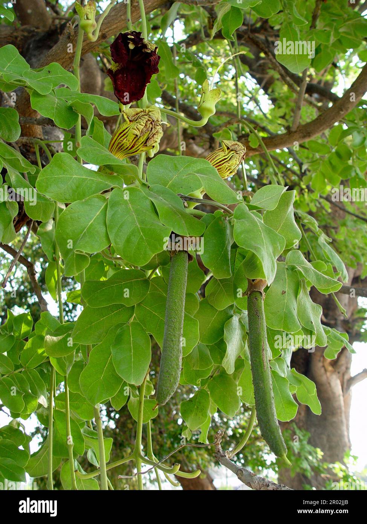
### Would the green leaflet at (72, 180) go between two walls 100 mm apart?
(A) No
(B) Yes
(B)

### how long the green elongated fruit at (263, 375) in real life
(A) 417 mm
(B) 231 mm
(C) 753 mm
(B)

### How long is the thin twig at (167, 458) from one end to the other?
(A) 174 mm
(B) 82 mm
(A)

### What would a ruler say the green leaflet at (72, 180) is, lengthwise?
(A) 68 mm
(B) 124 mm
(B)

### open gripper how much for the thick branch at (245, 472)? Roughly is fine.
21 mm.

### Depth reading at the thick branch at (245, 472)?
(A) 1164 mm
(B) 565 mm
(A)

